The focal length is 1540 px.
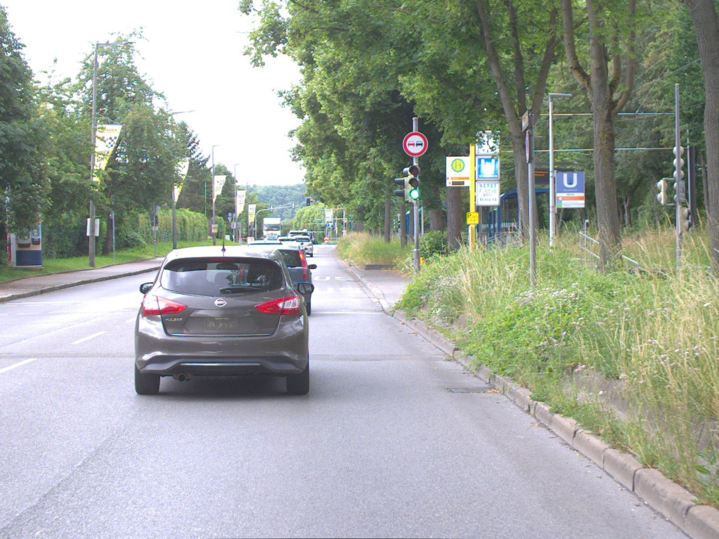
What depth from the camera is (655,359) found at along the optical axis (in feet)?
39.2

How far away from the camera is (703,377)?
9.57m

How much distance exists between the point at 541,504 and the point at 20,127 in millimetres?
40119

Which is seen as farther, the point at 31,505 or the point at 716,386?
the point at 716,386

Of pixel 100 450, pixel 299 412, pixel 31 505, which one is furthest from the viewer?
pixel 299 412

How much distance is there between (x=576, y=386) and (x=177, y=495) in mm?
4589

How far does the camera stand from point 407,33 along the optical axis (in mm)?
30353

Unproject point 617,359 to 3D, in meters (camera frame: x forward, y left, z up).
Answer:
(13.24, -2.21, -0.77)

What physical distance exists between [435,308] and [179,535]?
2269cm

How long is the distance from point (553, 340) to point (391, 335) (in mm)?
9803

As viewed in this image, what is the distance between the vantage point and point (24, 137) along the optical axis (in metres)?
47.3

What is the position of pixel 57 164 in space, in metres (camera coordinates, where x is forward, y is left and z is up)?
(57.97, 11.43, 3.93)

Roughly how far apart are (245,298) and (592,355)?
3.33 m

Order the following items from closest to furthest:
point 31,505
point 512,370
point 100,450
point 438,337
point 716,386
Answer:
point 31,505 → point 716,386 → point 100,450 → point 512,370 → point 438,337

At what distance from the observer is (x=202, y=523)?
845cm

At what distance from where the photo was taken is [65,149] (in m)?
59.0

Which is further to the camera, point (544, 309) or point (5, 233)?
point (5, 233)

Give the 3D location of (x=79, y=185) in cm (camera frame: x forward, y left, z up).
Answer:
(6701, 1222, 365)

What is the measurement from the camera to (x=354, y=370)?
19.0 metres

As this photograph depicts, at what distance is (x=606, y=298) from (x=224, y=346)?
4.02 m

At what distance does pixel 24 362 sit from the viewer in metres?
20.2

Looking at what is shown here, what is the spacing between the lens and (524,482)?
1006 centimetres

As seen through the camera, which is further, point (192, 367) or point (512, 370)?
point (512, 370)
